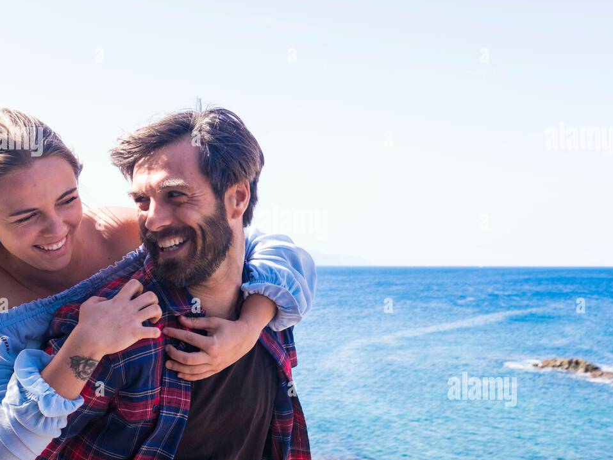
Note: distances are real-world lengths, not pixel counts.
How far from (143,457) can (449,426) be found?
27.0m

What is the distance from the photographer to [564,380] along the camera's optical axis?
32.8 meters

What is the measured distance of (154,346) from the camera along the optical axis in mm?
2166

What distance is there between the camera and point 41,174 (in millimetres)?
2410

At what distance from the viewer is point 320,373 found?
39.6 m

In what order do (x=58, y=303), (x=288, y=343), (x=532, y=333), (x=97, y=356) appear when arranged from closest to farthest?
(x=97, y=356), (x=58, y=303), (x=288, y=343), (x=532, y=333)

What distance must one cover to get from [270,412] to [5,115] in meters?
1.43

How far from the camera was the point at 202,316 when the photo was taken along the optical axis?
2.42 m

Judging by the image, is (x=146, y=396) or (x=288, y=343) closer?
(x=146, y=396)

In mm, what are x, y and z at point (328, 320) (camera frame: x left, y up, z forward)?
(-1842, -7559, 57861)

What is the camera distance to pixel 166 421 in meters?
2.16

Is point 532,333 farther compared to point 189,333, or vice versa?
point 532,333

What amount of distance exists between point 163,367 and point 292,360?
73 centimetres

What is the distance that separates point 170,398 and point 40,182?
880 mm

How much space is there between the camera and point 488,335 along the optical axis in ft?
158

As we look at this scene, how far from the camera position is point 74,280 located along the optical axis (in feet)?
8.51

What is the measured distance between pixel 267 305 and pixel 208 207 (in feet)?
1.48

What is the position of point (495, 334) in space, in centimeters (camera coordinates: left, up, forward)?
(-1320, -732, 4865)

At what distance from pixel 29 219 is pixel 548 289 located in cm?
7263

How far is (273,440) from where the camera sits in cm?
253

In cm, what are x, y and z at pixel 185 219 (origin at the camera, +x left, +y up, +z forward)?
(40, 3, 228)

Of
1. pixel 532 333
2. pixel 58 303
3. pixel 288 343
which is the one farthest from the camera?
pixel 532 333
